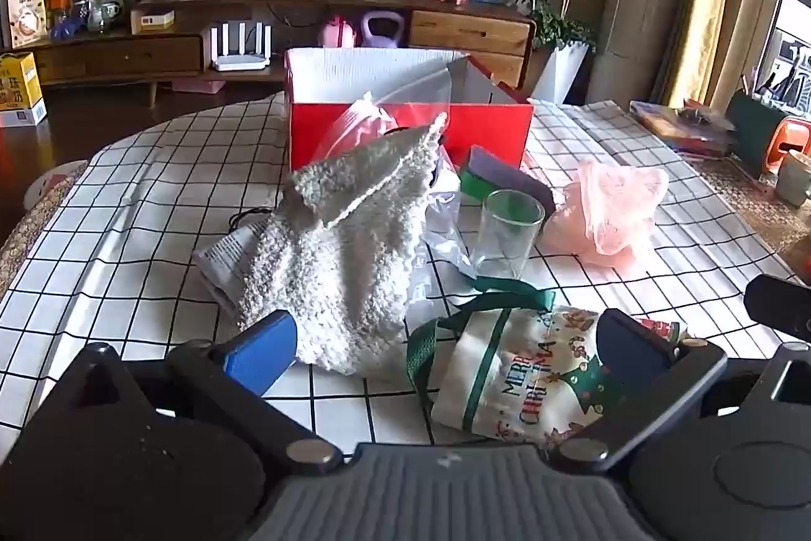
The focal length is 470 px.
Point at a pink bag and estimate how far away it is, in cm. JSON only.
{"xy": [602, 224], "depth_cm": 41.2}
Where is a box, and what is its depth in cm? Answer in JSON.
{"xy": [491, 117], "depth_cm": 51.9}
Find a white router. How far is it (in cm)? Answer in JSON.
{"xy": [222, 58], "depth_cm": 174.2}
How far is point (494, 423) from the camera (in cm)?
27.0
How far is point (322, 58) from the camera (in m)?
0.62
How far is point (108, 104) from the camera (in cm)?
167.0
